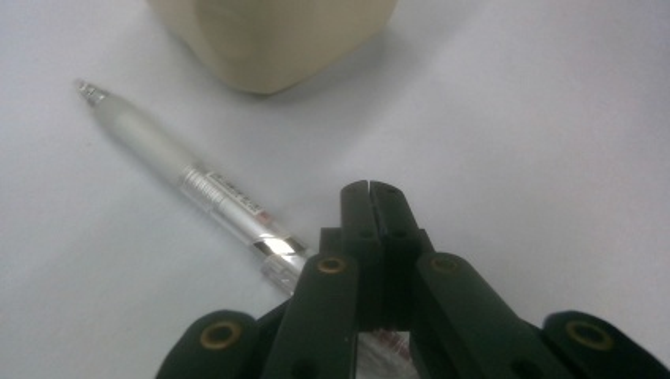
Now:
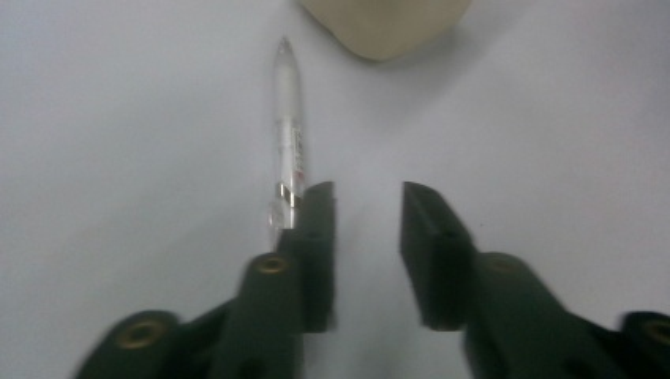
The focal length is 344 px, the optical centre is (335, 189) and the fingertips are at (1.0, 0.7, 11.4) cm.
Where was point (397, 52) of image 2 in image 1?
[293, 81]
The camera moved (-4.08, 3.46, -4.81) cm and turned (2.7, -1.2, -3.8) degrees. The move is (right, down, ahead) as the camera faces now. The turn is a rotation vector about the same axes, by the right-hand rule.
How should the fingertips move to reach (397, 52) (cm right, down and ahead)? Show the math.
In image 1: (293, 81)
Lens distortion: small
Corrected for the turn = (293, 81) rotated by (-2.7, 1.2, 3.8) degrees = (307, 97)
Shift in x = 307 − 397 = -90 px
Pixels from centre = 307 − 335 = -28 px
Depth = (focal length × move right − pixels from centre × move ahead) / shift = (344 × (-4.08) − (-28) × (-4.81)) / (-90) = (-1403.52 − 134.68) / (-90) = -1538.2 / (-90) = 17.1 cm
Right of the camera = (x − centre x) × depth / focal length = (397 − 335) × 17.1 / 344 = 3.1 cm
Down from the camera = (y − centre y) × depth / focal length = (52 − 189) × 17.1 / 344 = -6.8 cm
Offset = (right, down, depth) − fingertips = (3.1, -6.8, 17.1) − (1.0, 0.7, 11.4) = (2.1, -7.5, 5.7) cm
Between the fingers? no
